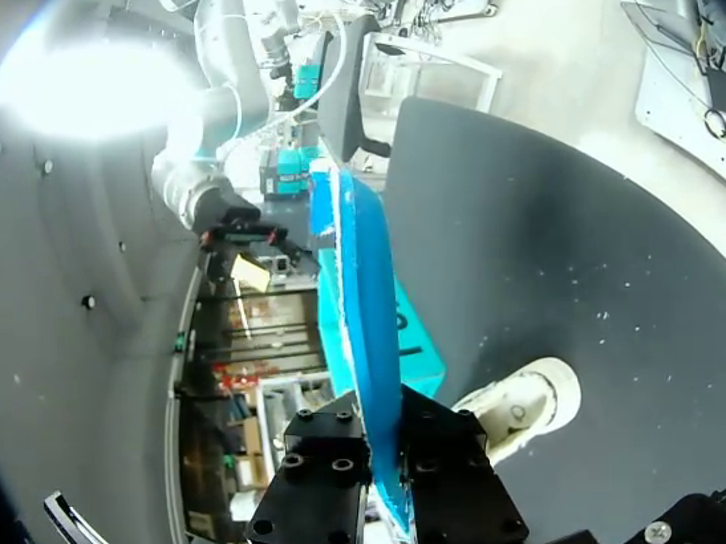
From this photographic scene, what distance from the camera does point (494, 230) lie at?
12.60 inches

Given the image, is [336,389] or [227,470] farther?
[227,470]

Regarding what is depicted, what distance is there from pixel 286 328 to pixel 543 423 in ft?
12.529

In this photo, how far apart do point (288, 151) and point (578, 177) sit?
199.3cm

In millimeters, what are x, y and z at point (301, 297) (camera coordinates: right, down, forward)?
(-973, 404, 4386)

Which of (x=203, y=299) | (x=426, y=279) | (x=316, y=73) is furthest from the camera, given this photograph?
(x=203, y=299)

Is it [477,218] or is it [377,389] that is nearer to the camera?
[377,389]

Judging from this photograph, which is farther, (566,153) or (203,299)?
(203,299)

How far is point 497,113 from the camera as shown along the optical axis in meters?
1.130

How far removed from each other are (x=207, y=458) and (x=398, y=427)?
157.93 inches

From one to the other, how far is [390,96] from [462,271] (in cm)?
249.1

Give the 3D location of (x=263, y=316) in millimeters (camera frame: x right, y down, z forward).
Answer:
(-1523, 658, 4053)

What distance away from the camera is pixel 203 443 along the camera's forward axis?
2548 millimetres

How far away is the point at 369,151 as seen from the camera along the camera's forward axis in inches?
47.25

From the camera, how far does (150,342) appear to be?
2.513 m

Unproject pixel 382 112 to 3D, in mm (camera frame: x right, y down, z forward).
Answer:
(164, -1543, 2384)

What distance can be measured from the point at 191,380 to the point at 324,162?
2.817 meters

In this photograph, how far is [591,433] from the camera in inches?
6.66

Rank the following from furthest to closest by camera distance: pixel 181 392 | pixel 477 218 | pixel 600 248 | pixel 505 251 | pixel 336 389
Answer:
pixel 181 392 > pixel 336 389 > pixel 477 218 > pixel 505 251 > pixel 600 248

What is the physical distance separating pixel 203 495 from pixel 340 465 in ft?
12.559

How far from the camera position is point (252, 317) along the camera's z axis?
4003 millimetres

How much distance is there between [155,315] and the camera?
2805mm

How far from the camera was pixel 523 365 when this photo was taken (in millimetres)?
274
